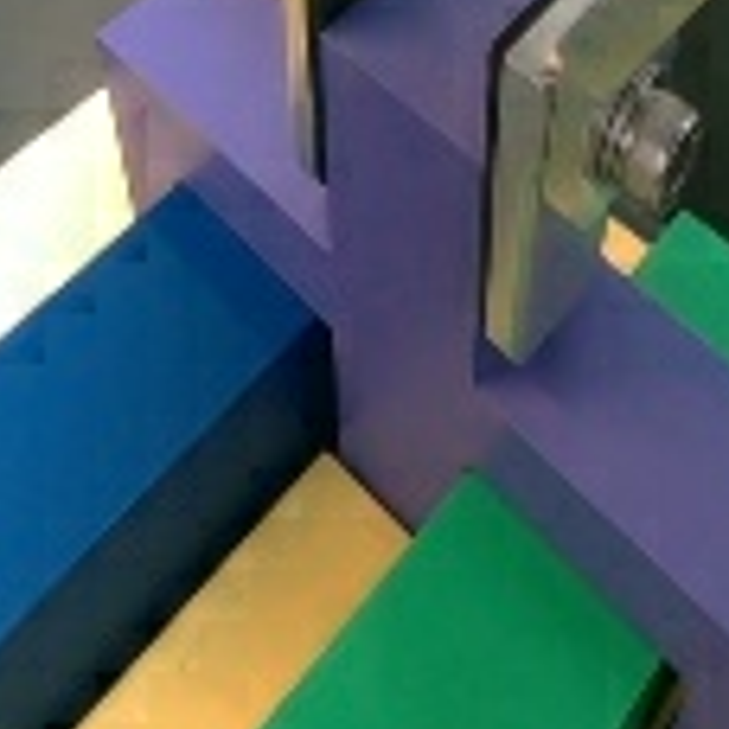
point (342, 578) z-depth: 7 inches
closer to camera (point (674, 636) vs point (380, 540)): Point (674, 636)
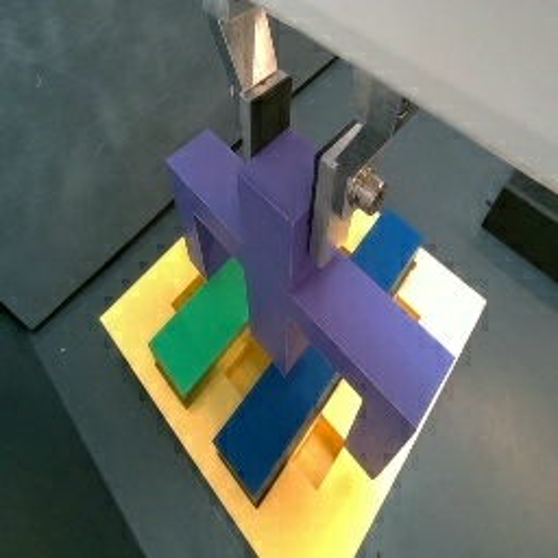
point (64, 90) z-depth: 13 inches
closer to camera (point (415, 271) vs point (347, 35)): Point (347, 35)
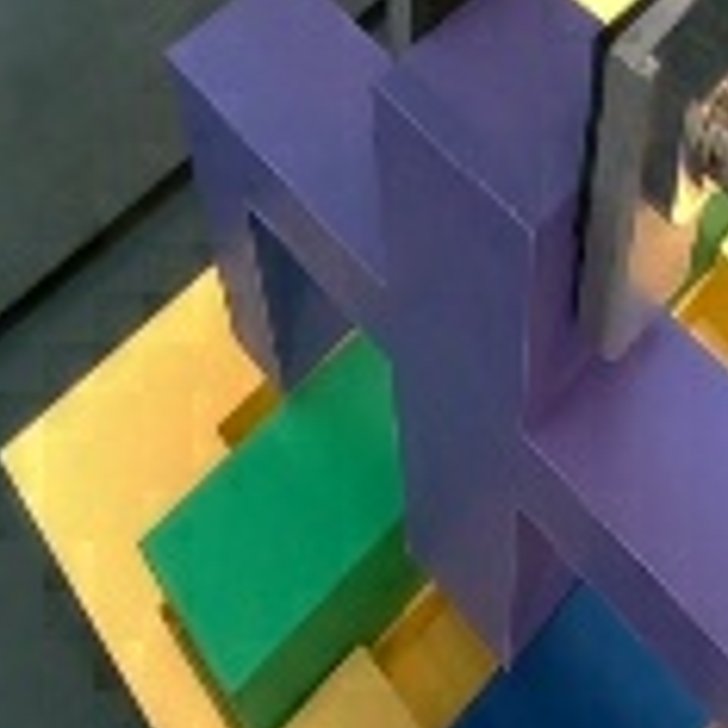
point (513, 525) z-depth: 7 inches
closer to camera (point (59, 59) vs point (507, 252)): Point (507, 252)
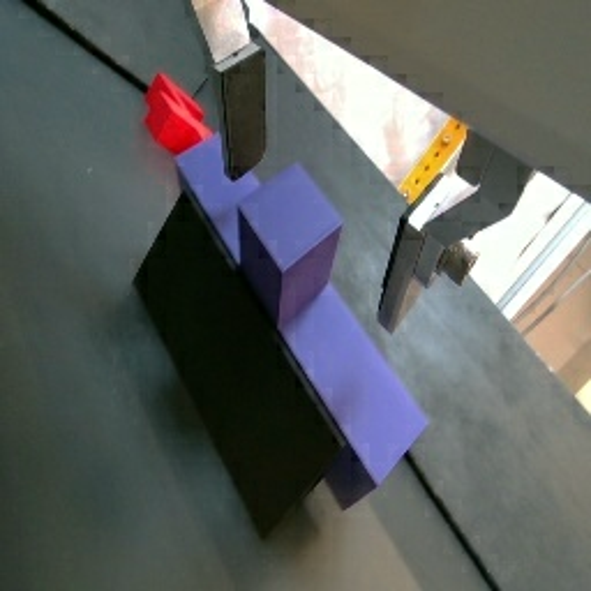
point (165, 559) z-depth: 5 inches
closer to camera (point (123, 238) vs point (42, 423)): Point (42, 423)
